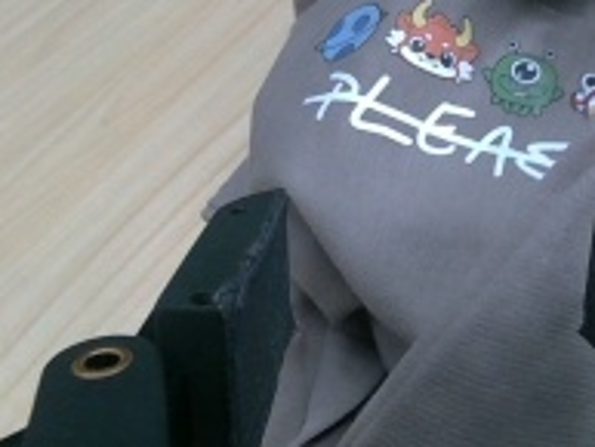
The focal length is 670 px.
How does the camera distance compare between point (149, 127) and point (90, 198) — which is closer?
point (90, 198)

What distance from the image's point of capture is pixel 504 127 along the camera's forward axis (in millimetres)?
144

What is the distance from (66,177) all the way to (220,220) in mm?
199

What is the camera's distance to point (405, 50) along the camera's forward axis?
15.3cm

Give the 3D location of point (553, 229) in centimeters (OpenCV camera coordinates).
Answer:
(4.3, 0.1, 10.7)

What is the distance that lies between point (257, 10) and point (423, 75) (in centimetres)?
20.0

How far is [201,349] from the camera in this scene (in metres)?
0.07

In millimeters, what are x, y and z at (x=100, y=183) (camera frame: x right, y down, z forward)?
(-76, -16, 271)

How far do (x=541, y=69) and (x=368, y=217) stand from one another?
2.16 inches

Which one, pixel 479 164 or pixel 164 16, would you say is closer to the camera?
pixel 479 164

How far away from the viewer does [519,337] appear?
104 mm

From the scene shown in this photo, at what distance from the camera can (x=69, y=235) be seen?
255mm

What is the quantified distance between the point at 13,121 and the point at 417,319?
0.800ft

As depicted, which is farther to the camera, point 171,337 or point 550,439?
point 550,439

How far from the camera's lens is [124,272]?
239mm

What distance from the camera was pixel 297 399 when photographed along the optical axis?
181mm

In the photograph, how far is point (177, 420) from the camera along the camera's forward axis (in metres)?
0.07
